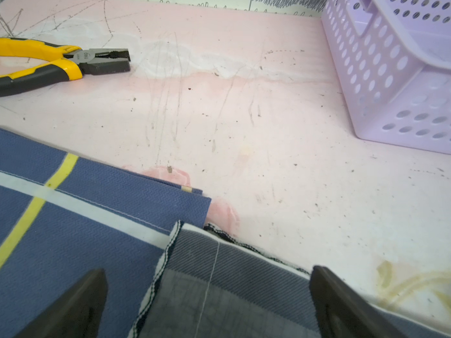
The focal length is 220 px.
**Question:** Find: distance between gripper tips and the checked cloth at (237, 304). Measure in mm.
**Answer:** 31 mm.

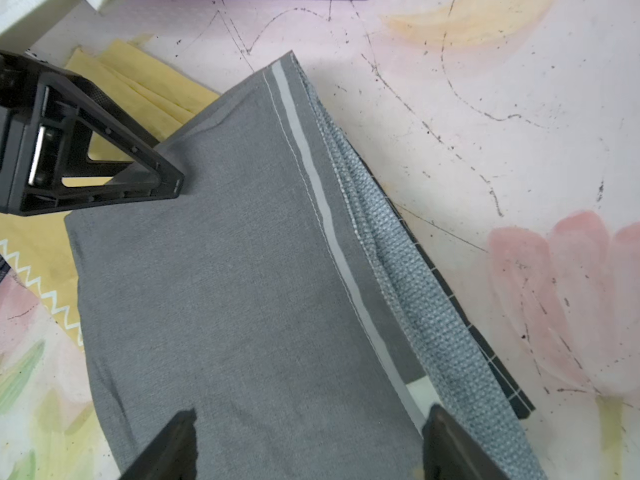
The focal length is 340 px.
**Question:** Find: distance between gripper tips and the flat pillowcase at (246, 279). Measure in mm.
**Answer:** 122 mm.

